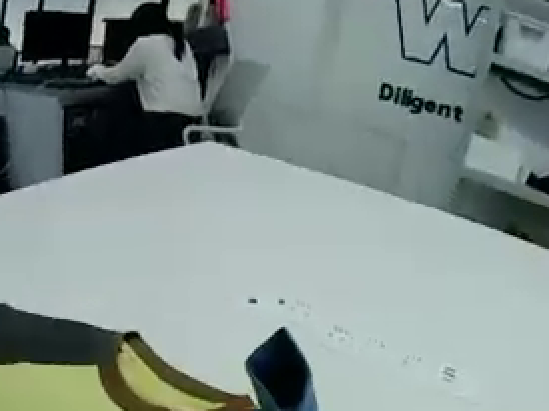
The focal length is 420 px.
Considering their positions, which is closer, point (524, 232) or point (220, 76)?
point (524, 232)

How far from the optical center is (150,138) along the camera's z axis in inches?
80.48

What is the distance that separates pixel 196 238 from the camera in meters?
0.586

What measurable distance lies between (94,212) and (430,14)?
239.7cm

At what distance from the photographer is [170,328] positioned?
394 mm

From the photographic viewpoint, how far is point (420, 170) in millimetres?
2533

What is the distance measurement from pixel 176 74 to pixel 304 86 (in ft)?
2.688

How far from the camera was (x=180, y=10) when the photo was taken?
11.402 ft

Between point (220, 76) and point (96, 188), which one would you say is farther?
point (220, 76)

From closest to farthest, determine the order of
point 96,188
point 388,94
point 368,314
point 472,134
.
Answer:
1. point 368,314
2. point 96,188
3. point 472,134
4. point 388,94

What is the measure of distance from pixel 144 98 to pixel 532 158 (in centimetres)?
199.0

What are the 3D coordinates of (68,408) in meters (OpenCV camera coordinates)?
(-0.158, 0.152, 0.269)

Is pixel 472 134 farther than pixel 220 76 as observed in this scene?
No

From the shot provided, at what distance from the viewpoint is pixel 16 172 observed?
7.084 feet

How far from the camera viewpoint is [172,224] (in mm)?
615

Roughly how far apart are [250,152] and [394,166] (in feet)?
1.233

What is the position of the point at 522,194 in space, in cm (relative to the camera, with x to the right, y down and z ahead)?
(113.7, -6.8, 171.0)

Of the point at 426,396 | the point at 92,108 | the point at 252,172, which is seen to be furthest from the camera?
the point at 92,108

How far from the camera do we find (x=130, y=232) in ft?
1.852

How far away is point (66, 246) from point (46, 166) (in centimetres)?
182.6

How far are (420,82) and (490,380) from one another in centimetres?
233.5

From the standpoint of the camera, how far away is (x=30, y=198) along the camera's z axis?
2.003 feet

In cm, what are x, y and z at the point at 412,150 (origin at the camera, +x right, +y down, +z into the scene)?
(85.7, -35.1, 253.2)
